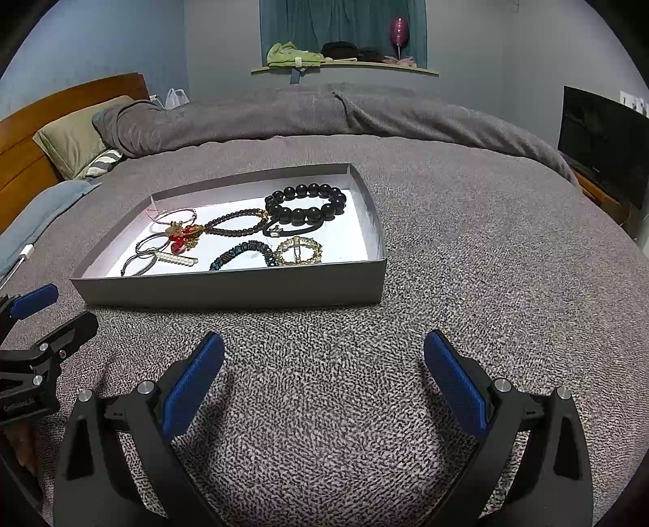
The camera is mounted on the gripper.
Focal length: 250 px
Query: Are the camera and the spot at pixel (357, 115) separated by more than 400 mm? Answer yes or no.
Result: Yes.
Query: Which has more distance from the camera: the shallow grey tray at (227, 290) or the spot at pixel (214, 347)?
Result: shallow grey tray at (227, 290)
Query: What distance is the spot at pixel (123, 177) from the camera at, in millimeters?
Result: 540
Query: The spot at pixel (358, 130): more than 1200 mm from the lens or not? Answer yes or no.
Result: No.
Query: Please compute the straight-line distance between the shallow grey tray at (227, 290) and the spot at pixel (310, 61). Measure in millimeters.
Result: 2191
Query: Tell me how much more distant the spot at pixel (310, 61) is than the spot at pixel (248, 310). Measure in millimeters.
Result: 1378
